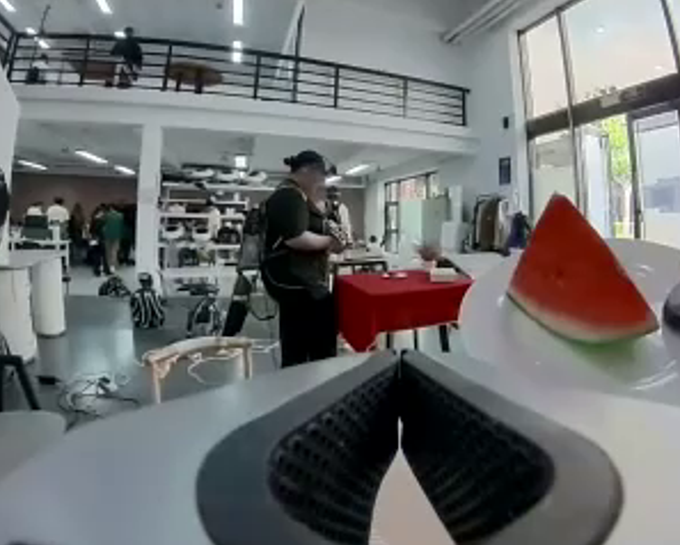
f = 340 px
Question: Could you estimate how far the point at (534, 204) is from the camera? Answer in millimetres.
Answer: 4922 millimetres.

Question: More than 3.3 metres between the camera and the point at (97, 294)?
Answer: Yes.

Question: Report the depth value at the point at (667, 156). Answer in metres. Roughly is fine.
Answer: 2.86 metres.

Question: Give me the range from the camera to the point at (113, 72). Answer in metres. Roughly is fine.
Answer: 4.18 metres.

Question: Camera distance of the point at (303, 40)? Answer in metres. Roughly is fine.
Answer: 4.93 metres.

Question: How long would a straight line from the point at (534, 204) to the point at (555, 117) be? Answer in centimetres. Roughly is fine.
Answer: 143 centimetres.

